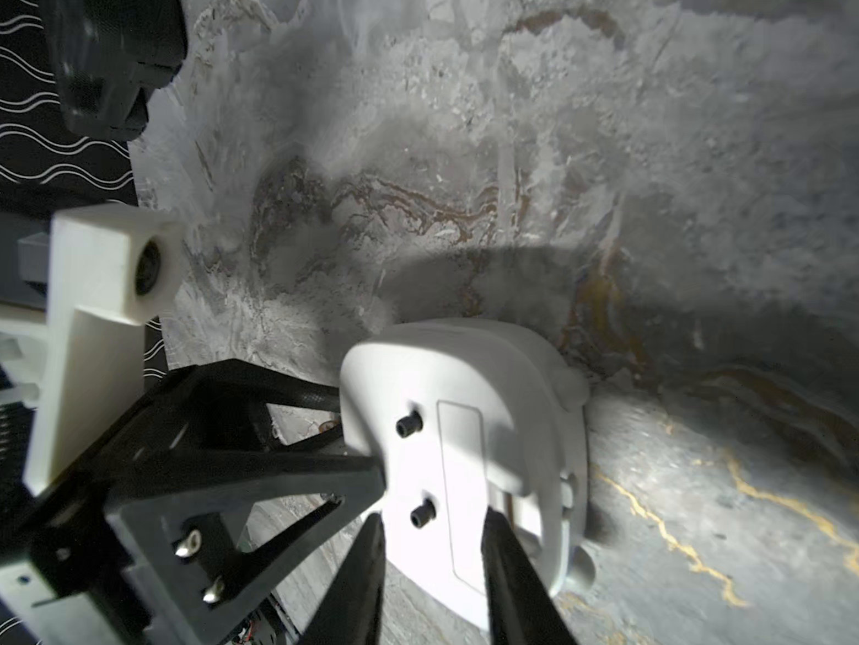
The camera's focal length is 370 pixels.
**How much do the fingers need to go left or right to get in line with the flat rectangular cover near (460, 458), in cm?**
0.6 cm to the right to line up with the flat rectangular cover near (460, 458).

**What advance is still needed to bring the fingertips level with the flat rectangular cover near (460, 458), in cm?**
1.9 cm more.

